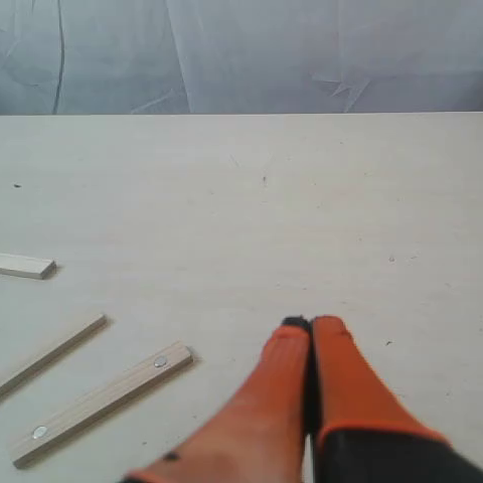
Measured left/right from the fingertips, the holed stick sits 12.6cm left.
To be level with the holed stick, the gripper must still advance 14.6cm.
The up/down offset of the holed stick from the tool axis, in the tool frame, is 13.8cm down.
